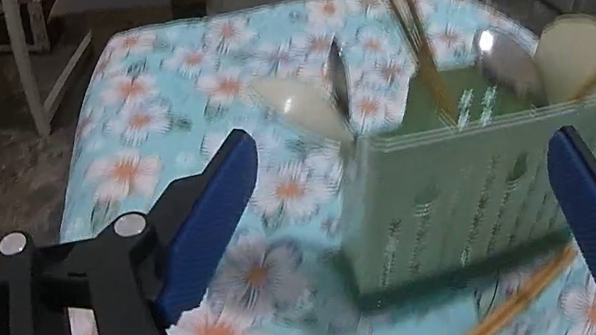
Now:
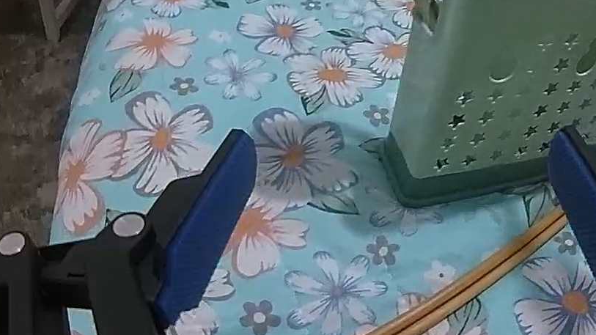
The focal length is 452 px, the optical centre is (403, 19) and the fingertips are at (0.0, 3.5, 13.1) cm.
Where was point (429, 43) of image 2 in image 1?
[356, 180]
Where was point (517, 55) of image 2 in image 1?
[440, 183]
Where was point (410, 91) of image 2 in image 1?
[350, 216]
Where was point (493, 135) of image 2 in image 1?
[432, 246]
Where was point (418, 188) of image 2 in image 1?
[370, 297]
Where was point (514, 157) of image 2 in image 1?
[460, 261]
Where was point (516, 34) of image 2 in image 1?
[435, 168]
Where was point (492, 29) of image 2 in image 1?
[408, 170]
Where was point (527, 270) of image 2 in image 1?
out of view
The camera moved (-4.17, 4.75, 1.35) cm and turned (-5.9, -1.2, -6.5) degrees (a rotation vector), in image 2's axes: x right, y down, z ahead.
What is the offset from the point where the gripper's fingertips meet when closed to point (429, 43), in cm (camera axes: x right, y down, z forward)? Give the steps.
In image 1: (356, 180)
Lens distortion: too large to triangulate
Depth ≈ 22.0 cm
Right of the camera = (x - centre x) × depth / focal length = (429 - 403) × 22.0 / 452 = 1.3 cm
Down from the camera = (y - centre y) × depth / focal length = (43 - 19) × 22.0 / 452 = 1.2 cm
Offset = (right, down, depth) - fingertips = (1.3, 1.2, 22.0) - (0.0, 3.5, 13.1) = (1.3, -2.3, 8.9) cm
If I closed now, would that point be between the fingertips? no
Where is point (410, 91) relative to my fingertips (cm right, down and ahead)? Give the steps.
In image 1: (350, 216)
Lens distortion: too large to triangulate
Depth ≈ 24.5 cm
Right of the camera = (x - centre x) × depth / focal length = (410 - 403) × 24.5 / 452 = 0.4 cm
Down from the camera = (y - centre y) × depth / focal length = (91 - 19) × 24.5 / 452 = 3.9 cm
Offset = (right, down, depth) - fingertips = (0.4, 3.9, 24.5) - (0.0, 3.5, 13.1) = (0.4, 0.4, 11.4) cm
If I closed now, would that point be between the fingertips? no
